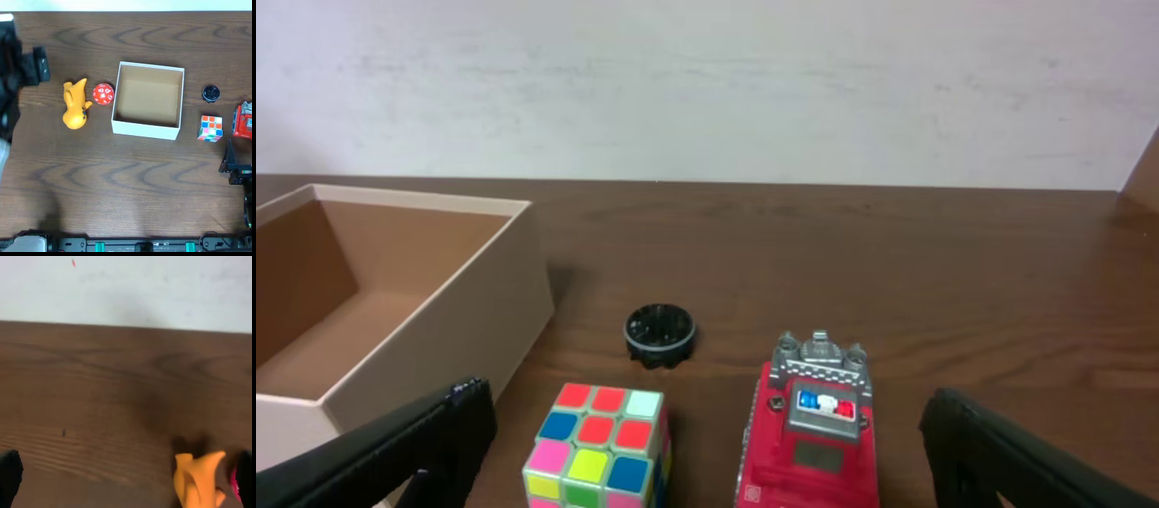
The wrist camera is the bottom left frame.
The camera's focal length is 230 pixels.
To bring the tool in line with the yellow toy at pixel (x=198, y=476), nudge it right.
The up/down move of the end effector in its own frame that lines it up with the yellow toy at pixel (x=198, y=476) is 18.8 cm down.
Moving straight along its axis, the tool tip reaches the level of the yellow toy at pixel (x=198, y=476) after 15.8 cm.
